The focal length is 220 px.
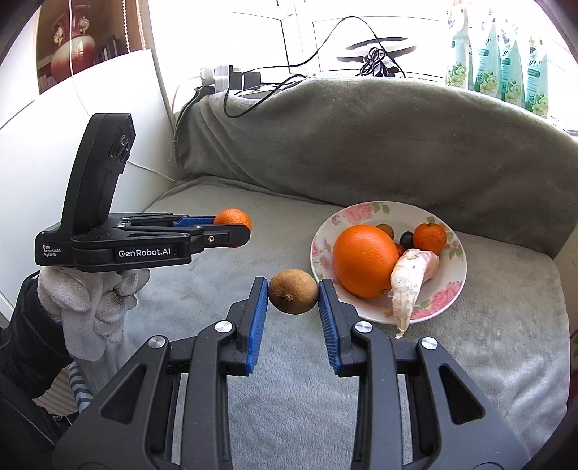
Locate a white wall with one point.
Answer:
(54, 144)

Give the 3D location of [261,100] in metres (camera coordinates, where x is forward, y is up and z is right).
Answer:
(0.273, 0.179, -0.040)

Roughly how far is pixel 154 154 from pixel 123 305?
1.465ft

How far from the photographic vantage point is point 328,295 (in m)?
0.101

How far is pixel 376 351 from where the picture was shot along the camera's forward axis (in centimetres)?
6.1

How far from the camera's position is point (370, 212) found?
0.283m

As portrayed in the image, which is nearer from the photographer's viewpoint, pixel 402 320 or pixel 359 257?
pixel 402 320

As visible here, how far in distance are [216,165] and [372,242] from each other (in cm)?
37.8

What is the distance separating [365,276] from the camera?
0.181 metres

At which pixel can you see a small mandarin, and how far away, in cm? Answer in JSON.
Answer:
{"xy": [428, 236], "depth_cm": 20.3}

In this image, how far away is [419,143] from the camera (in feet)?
0.732

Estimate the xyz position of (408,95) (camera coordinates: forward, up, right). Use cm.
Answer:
(19.6, 15.3, 13.5)

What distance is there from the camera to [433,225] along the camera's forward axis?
209mm

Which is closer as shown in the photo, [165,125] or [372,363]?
[372,363]

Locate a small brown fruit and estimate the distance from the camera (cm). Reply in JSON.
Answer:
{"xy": [293, 290], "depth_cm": 10.9}

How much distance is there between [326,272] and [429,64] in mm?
1016

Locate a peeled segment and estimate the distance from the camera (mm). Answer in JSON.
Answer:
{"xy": [409, 282], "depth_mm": 147}

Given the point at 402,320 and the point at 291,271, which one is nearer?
the point at 291,271

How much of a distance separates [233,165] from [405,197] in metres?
0.321

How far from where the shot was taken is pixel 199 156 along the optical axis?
1.478 feet

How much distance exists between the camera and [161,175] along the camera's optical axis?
0.485 meters
